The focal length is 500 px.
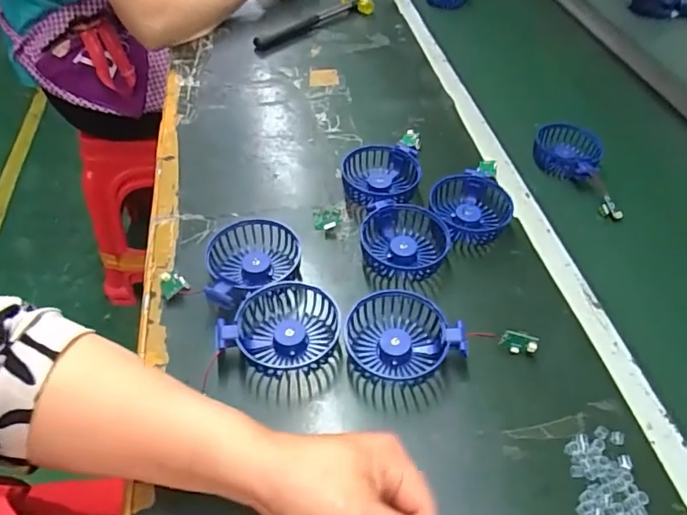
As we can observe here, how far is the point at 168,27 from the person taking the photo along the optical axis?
75.9 cm

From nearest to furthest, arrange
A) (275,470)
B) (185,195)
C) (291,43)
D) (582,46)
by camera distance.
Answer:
(275,470)
(185,195)
(291,43)
(582,46)

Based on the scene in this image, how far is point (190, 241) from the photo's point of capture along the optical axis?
52.9 cm

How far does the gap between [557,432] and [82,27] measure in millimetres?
882

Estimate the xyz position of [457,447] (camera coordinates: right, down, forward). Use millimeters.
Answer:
(91, 151, 392)

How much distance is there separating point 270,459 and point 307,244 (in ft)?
0.916

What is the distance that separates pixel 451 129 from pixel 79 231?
1.235 metres

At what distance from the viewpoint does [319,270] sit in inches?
20.18

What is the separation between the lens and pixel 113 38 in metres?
0.850

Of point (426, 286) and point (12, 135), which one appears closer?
point (426, 286)

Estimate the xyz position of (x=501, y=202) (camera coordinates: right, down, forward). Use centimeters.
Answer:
(17.8, -6.1, 55.6)

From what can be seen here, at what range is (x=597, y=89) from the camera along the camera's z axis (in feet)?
3.598

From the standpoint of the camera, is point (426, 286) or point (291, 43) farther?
point (291, 43)

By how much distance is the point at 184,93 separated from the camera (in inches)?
27.40

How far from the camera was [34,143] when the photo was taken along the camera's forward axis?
1.591m

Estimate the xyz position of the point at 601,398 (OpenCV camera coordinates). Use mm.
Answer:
(220, 120, 413)

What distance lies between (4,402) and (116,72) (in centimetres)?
70.9

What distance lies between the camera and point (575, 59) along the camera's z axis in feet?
3.590

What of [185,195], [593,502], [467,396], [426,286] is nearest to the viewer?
[593,502]

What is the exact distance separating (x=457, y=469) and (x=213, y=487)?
0.607ft

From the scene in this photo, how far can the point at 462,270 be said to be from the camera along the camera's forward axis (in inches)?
20.23

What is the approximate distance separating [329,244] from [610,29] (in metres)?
0.835

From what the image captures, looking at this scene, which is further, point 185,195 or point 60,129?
point 60,129
